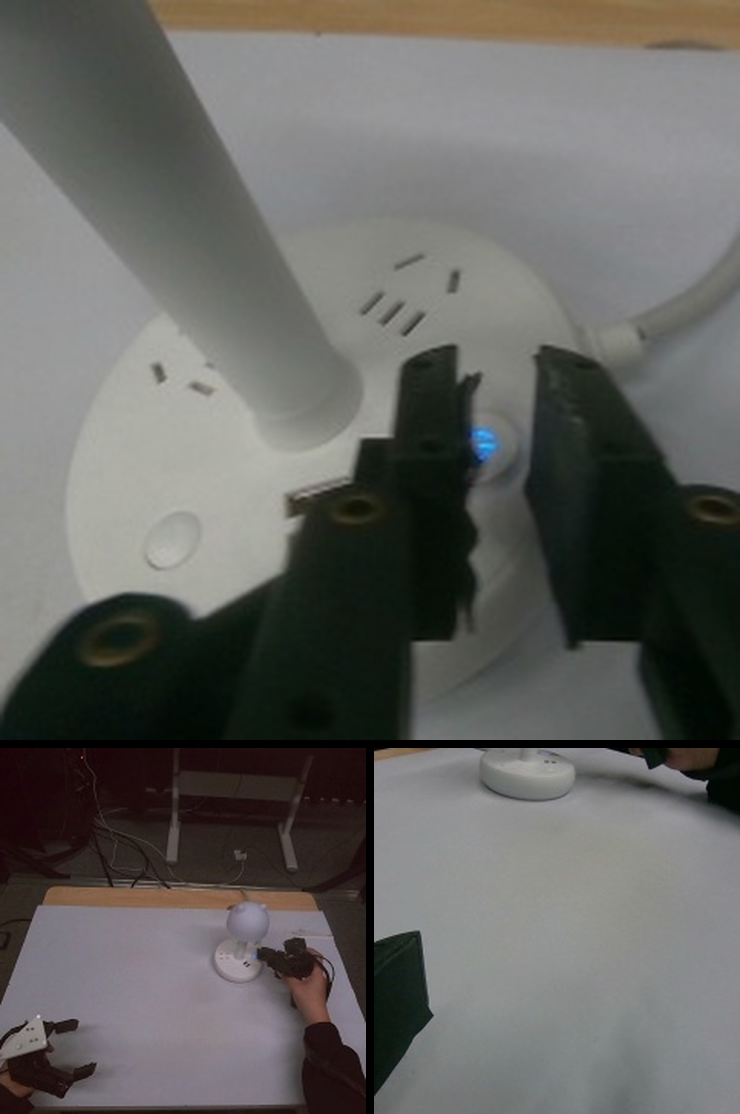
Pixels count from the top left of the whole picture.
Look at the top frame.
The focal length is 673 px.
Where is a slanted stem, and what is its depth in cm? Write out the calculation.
Location: (165, 186)
Edge pixels: (99, 234), (216, 134)
Span in the image = √((216 − 99)² + (234 − 134)²) = 154 px
Physical span ≈ 2.2 cm
Distance = focal length × physical span / span in the image = 673 × 2.2 / 154 = 9.6 cm
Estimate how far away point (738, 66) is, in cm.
22.2
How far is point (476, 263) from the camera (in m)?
0.156
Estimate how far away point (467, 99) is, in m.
0.246
